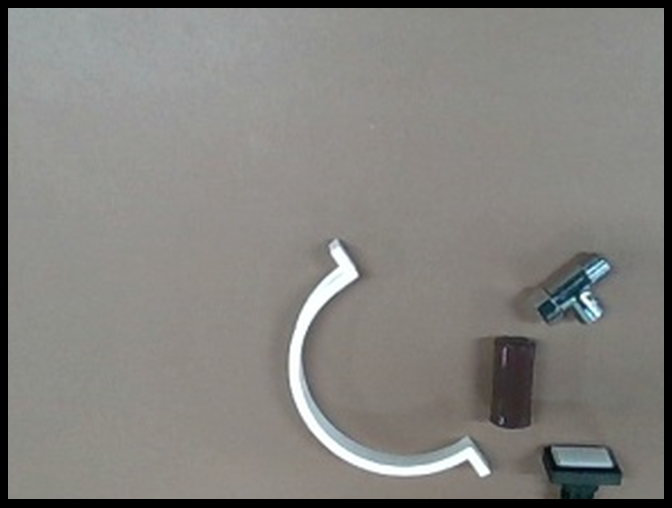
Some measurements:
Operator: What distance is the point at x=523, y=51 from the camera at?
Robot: 594mm
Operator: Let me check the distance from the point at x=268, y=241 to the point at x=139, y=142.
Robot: 112mm
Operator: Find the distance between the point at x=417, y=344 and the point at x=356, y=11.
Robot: 235mm
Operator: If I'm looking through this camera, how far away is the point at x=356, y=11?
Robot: 594mm
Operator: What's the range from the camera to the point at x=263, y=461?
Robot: 646mm
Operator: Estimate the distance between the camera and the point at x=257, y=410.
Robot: 640mm
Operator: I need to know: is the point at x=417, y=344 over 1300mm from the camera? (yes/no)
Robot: No
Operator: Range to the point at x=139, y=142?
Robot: 613mm
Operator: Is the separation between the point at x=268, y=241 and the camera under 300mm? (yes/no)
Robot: No
